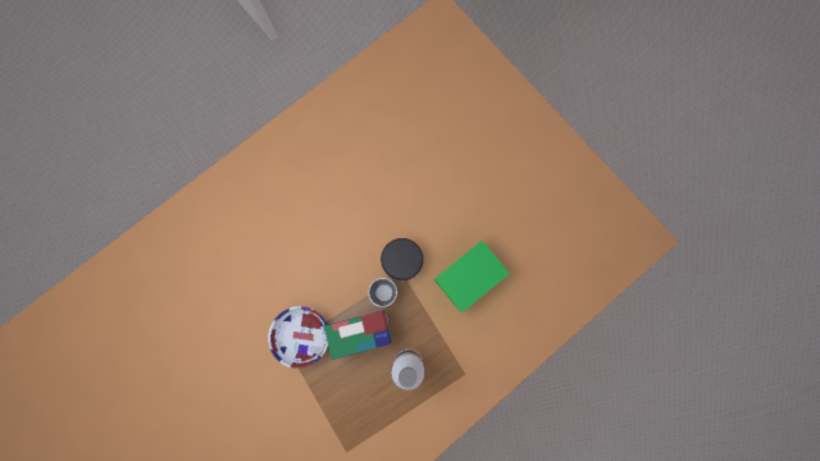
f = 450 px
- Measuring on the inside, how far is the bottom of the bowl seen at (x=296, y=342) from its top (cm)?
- roughly 3.1 cm
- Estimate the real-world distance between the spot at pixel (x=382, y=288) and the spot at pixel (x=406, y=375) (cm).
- roughly 22.9 cm
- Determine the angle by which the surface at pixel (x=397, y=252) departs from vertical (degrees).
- roughly 90 deg
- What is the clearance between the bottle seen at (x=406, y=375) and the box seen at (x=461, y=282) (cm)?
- roughly 11.5 cm
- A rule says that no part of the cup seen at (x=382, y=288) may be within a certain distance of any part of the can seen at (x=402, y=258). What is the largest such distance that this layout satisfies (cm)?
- roughly 0.9 cm
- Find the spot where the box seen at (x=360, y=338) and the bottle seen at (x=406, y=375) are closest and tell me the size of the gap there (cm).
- roughly 2.7 cm
